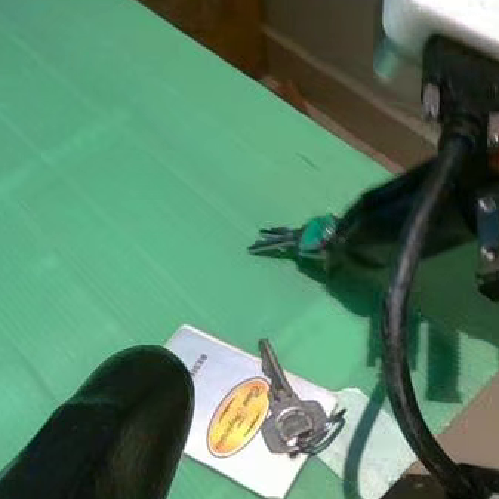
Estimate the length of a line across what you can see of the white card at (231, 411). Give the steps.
Real size ≈ 4.9 cm
Endpoints: (202, 463), (260, 360)
Apparent size = sqrt((260 - 202)^2 + (463 - 360)^2) = 118 px
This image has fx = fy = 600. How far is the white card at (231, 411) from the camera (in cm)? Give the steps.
Distance from the camera = focal length * real size / apparent size = 600 * 4.9 / 118 = 24.9 cm
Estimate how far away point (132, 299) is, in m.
0.284
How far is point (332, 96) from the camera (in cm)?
104.7
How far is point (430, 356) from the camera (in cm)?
26.9
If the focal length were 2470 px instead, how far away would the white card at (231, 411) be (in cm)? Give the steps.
Distance from the camera = focal length * real size / apparent size = 2470 * 4.9 / 118 = 102.6 cm
